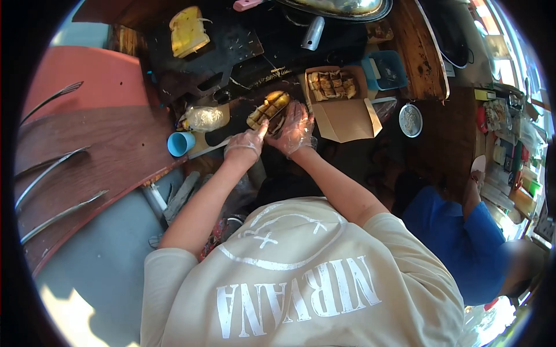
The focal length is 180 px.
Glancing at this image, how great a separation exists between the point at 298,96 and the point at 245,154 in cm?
25.6

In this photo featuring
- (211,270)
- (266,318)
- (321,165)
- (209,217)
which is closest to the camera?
(266,318)

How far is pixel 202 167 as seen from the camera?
0.750 m

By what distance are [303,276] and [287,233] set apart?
3.38 inches

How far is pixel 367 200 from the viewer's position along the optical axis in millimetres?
348

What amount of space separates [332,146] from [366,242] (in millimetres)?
1087

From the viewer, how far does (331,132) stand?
0.434 metres

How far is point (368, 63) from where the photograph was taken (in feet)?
1.340

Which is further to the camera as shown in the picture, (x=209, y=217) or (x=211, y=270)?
(x=209, y=217)

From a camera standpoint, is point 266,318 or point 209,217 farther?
point 209,217

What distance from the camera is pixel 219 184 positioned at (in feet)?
1.239

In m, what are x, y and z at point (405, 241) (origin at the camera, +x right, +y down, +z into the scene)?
(0.188, 0.099, 0.225)

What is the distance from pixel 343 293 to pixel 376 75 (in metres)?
0.611

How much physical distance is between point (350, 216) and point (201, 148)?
1.676 feet

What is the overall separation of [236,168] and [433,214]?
840 mm

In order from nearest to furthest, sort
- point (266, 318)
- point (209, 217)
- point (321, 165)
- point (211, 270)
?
point (266, 318)
point (211, 270)
point (209, 217)
point (321, 165)

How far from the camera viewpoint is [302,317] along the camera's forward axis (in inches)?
5.58

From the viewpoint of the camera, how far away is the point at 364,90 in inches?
18.46

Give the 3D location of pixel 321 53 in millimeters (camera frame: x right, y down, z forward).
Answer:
(98, -363, 412)

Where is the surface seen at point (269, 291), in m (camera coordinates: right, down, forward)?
(-0.022, 0.138, 0.188)

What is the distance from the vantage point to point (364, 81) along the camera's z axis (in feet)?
1.498

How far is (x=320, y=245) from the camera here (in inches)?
10.19
